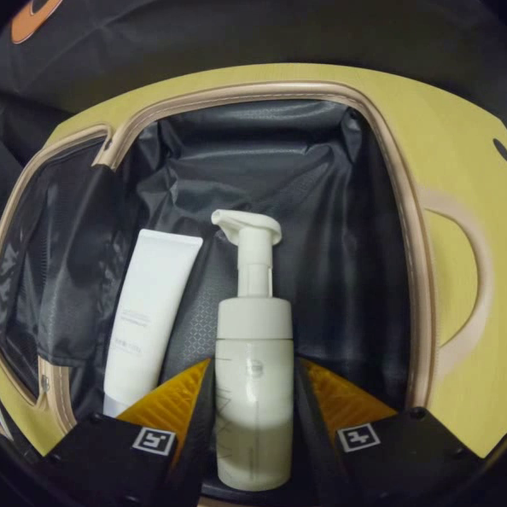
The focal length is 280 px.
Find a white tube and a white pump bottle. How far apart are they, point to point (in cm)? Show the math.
White tube: pixel (167, 251), depth ≈ 21.3 cm
White pump bottle: pixel (254, 346), depth ≈ 11.1 cm
Difference in the image plane ≈ 8.2 cm
Depth difference = 21.3 − 11.1 = 10.2 cm
Straight-line distance = √(difference in the image plane² + depth difference²) = √(8.2² + 10.2²) = 13.1 cm
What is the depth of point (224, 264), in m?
0.210
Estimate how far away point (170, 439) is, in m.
0.064
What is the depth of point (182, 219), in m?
0.229
